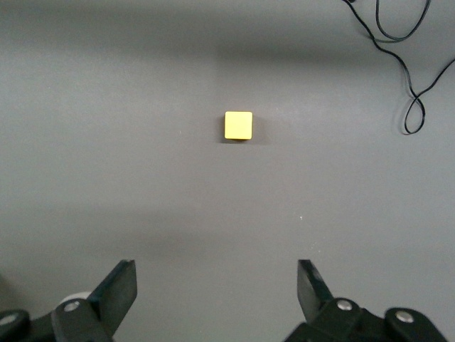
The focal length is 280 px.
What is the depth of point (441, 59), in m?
0.539
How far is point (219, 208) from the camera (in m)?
0.588
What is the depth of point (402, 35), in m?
0.536
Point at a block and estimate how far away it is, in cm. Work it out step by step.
Position in the image: (237, 121)
Opposite edges: (225, 125), (252, 125)
Size in pixels = 252 - 225 = 27 px
Actual size ≈ 5.1 cm
Distance = focal length * actual size / size in pixels = 280 * 5.1 / 27 = 52.9 cm
